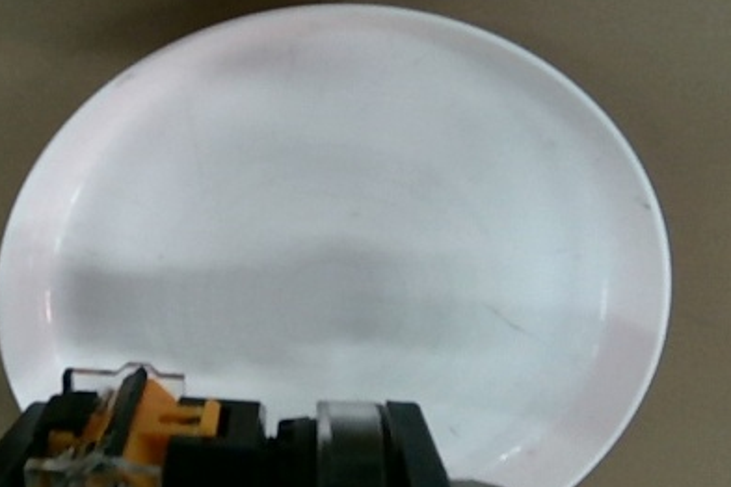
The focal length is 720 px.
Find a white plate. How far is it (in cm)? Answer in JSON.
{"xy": [318, 201], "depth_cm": 20.3}
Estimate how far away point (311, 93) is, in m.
0.189
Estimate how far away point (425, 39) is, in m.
0.177
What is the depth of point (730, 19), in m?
0.187
